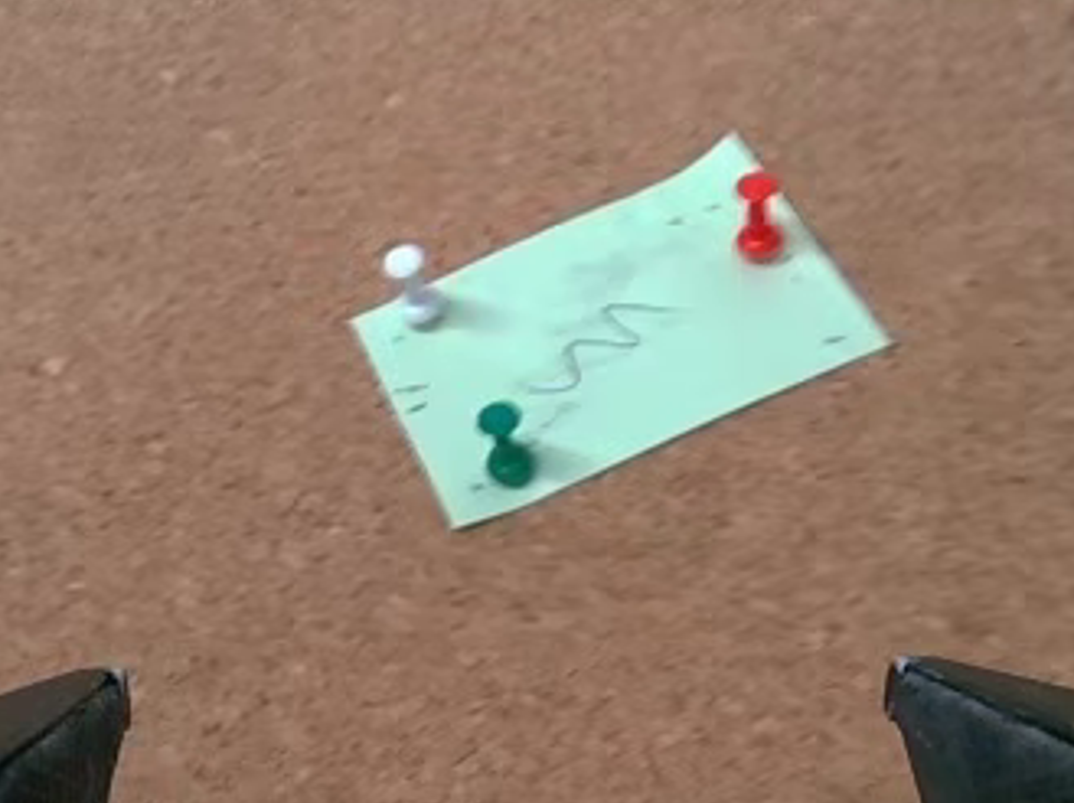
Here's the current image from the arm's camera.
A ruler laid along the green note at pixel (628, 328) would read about 3.0 inches.
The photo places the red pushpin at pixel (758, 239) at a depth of 8.4 inches.
